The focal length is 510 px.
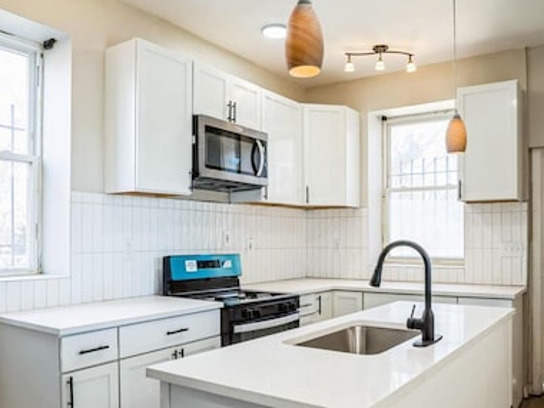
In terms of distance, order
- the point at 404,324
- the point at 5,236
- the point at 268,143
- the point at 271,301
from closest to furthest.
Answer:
the point at 404,324, the point at 5,236, the point at 271,301, the point at 268,143

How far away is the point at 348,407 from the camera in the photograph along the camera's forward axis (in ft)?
3.63

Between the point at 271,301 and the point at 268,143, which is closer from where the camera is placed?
the point at 271,301

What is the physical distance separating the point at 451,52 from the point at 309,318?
7.95 feet

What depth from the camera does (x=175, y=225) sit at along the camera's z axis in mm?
3584

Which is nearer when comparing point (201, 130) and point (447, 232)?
point (201, 130)

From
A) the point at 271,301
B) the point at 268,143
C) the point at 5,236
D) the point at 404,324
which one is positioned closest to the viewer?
the point at 404,324

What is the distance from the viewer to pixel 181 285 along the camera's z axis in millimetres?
3434

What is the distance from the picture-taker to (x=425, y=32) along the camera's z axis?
375 cm

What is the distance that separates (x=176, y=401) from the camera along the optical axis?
4.71 feet

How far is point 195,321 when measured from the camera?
2.84 m

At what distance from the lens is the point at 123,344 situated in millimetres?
2465

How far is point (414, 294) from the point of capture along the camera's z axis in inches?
146

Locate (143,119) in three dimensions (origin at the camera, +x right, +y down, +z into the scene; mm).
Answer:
(-748, -490, 3023)

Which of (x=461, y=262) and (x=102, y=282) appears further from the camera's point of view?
(x=461, y=262)

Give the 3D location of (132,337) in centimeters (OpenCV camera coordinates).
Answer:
(-69, 66, 251)

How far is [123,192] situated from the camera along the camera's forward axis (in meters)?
3.10

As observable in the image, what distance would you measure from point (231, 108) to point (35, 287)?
176 cm

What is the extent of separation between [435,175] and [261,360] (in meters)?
3.45

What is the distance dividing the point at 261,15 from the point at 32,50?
1.46 metres

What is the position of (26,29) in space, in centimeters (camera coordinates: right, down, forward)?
(-136, -96, 290)

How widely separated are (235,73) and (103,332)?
2.54m

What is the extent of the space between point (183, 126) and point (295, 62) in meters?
1.73
